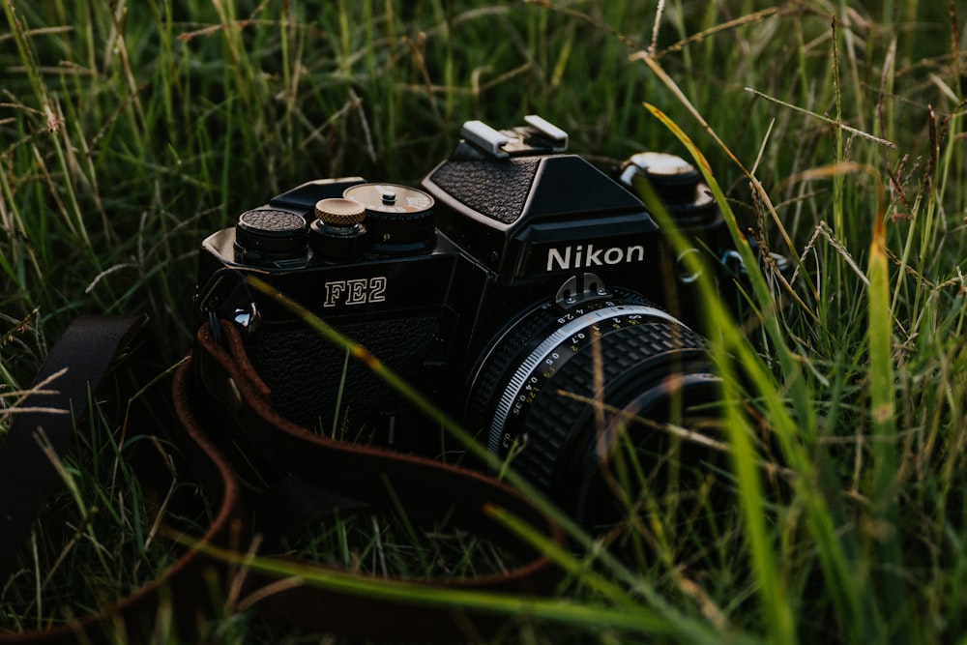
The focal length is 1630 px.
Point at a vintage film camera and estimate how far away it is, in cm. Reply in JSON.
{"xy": [483, 302], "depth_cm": 40.2}
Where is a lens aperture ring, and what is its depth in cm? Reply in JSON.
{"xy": [574, 378], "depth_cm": 37.9}
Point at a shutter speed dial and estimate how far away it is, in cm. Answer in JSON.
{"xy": [395, 218], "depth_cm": 39.6}
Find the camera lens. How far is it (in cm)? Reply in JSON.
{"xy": [590, 396], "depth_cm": 37.3}
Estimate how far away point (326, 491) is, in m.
0.377
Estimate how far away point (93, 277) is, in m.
0.468
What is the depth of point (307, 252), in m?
0.395
